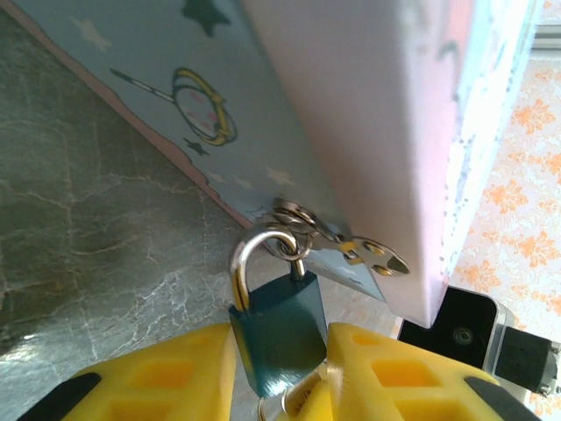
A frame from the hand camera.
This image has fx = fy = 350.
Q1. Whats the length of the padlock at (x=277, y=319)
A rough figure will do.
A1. 4 centimetres

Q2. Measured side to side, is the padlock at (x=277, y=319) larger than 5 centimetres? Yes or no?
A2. No

